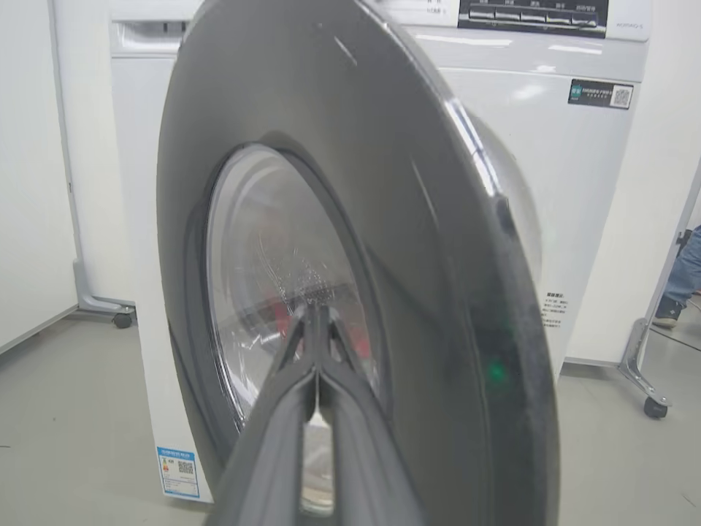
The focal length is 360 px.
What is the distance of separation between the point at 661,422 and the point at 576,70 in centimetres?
105.3

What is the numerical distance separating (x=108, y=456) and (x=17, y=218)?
2.160 ft

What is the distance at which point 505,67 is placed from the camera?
37.9 cm

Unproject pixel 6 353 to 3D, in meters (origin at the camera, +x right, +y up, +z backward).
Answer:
(-1.017, -0.266, -0.935)

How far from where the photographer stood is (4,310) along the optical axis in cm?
82.3

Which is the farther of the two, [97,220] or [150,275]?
[97,220]

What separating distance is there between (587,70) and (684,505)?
878 millimetres

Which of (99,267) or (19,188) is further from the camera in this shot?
(99,267)

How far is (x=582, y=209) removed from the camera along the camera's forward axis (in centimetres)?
41.2

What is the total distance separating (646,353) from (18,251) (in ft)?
6.824

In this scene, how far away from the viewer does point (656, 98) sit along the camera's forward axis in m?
0.893

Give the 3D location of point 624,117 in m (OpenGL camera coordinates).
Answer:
(0.285, 0.151, -0.387)

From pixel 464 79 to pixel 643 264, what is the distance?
37.73 inches

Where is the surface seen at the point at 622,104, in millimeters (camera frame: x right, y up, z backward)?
(280, 164, -384)

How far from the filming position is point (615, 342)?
109.6 centimetres

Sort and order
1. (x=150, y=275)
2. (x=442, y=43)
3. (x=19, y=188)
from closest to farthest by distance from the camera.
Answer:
(x=442, y=43), (x=150, y=275), (x=19, y=188)

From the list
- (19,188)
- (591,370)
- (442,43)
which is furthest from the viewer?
(591,370)

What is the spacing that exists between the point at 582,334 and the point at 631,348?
6.18 inches

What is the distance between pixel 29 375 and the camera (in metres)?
0.856

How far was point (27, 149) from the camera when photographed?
2.775 feet

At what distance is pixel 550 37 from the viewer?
37.1cm

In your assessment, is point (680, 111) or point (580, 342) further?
point (580, 342)

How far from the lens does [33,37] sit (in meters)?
0.821
